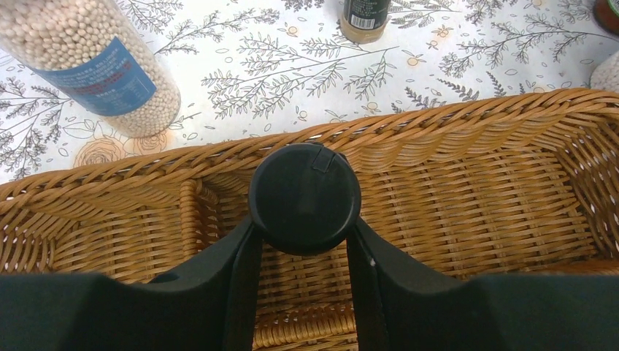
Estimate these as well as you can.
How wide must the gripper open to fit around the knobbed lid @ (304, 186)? 3.9 cm
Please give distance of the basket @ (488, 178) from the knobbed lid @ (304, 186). 17.4 cm
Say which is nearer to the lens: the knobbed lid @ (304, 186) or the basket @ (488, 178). the knobbed lid
